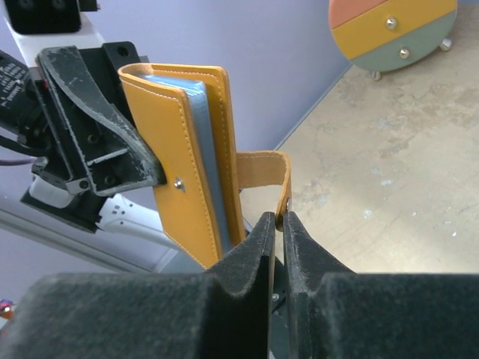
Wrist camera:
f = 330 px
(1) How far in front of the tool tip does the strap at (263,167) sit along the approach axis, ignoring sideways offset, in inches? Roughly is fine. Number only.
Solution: 1
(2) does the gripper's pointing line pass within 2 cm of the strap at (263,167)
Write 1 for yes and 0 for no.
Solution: 1
